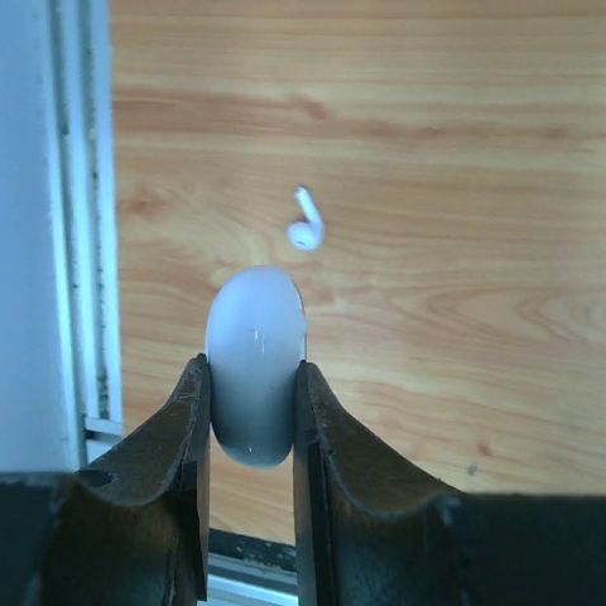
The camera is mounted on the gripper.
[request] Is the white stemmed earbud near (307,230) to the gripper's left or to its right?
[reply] right
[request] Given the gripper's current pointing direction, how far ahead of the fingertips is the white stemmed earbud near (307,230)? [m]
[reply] 0.129m
